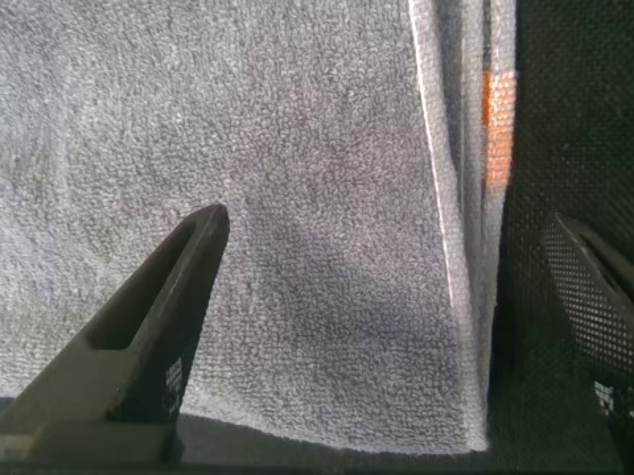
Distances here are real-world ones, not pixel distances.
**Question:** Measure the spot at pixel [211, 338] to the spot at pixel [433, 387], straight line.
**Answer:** 3.0 inches.

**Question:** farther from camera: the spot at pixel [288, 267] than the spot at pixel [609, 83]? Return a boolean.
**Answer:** True

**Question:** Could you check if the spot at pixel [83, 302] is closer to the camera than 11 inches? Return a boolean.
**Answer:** True

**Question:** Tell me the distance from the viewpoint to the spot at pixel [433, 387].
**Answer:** 5.2 inches.

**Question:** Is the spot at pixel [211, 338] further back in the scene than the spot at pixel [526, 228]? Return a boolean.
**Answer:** True

